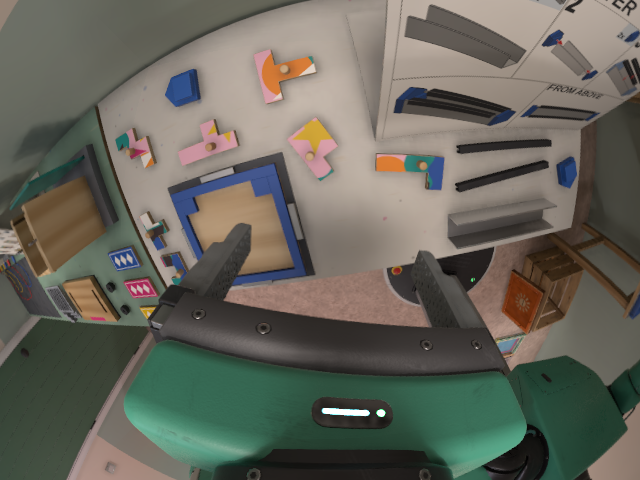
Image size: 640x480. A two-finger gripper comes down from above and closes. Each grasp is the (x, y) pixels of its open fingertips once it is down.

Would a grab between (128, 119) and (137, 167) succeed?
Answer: Yes

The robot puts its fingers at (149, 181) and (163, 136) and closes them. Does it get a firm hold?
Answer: No

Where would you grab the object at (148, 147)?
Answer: [[131, 163], [140, 131]]

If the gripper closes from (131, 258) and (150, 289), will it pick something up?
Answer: No

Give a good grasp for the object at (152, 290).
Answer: [[133, 274], [148, 299]]

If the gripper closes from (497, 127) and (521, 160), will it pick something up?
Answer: No

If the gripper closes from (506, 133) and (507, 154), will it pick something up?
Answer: Yes

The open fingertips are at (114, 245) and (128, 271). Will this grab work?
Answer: Yes

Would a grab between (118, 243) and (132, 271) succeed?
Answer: Yes

